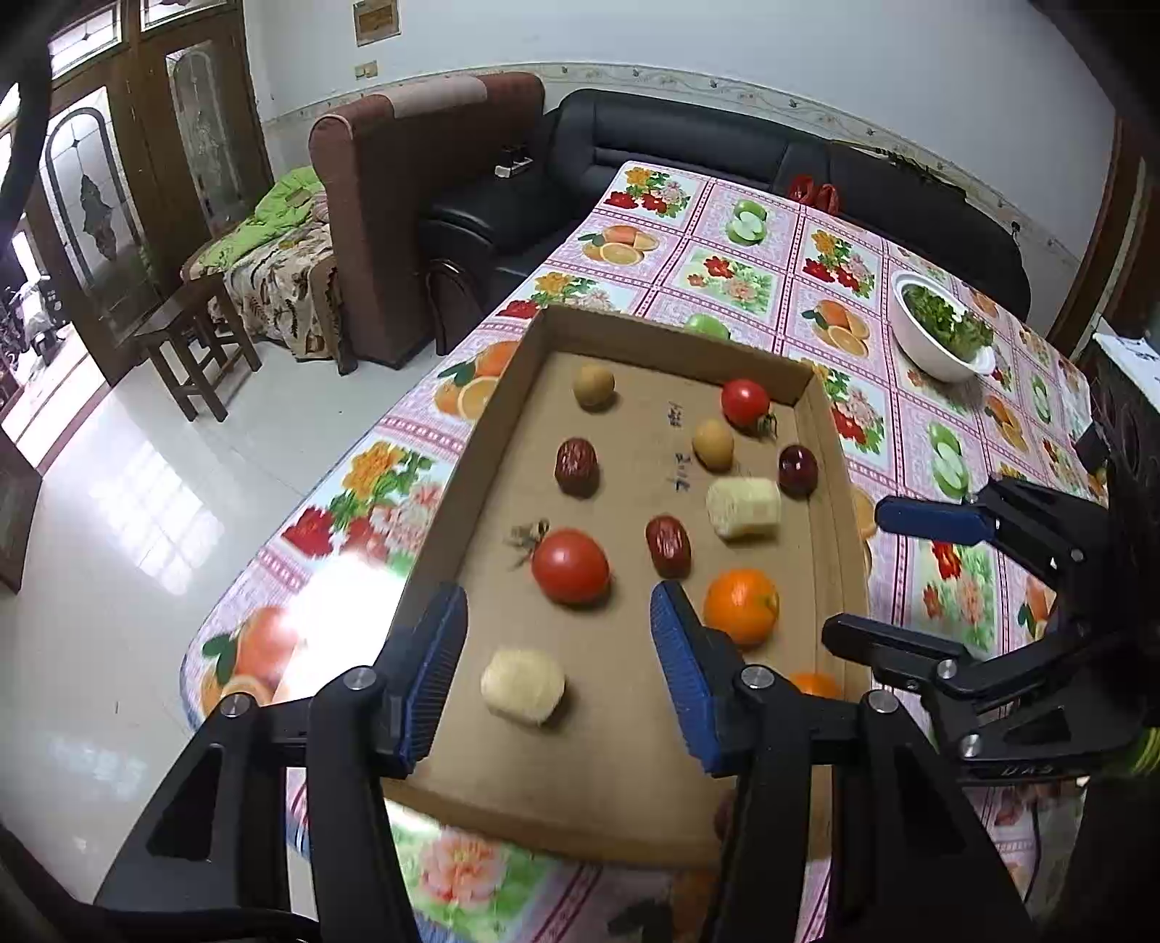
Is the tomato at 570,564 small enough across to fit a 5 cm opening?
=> Yes
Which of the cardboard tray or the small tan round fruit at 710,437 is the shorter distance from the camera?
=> Closer: the cardboard tray
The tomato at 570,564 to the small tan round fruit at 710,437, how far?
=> That's roughly 11.9 cm.
